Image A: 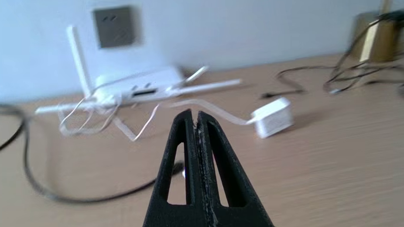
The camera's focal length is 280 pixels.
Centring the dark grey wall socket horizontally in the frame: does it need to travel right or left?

right

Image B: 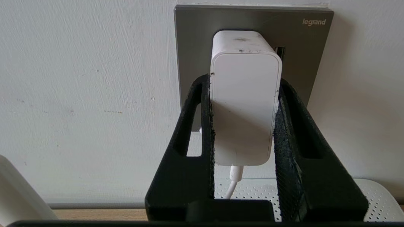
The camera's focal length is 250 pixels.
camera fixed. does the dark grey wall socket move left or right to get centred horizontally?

left

